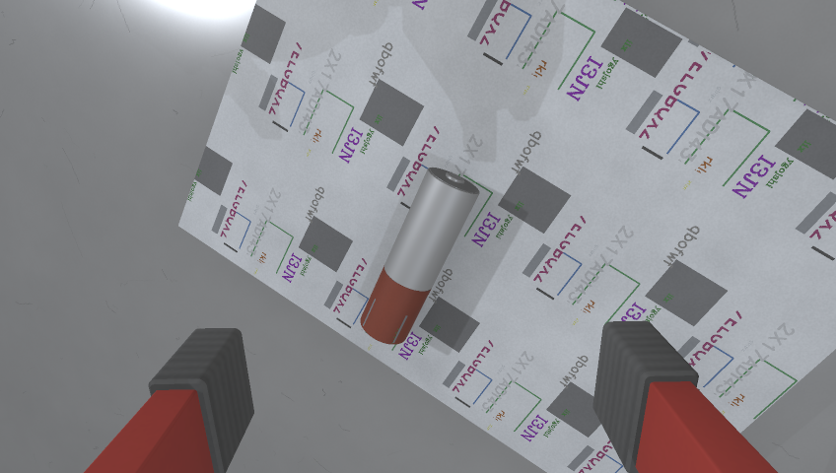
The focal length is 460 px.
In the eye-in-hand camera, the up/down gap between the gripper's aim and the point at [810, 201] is 1.1 centimeters up.
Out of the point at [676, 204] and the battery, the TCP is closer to the battery.
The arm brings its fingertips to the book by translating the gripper 5.3 centimeters to the right, 0.0 centimeters up and 9.5 centimeters forward.
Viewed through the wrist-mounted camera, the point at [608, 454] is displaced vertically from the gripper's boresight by 10.0 centimeters down.
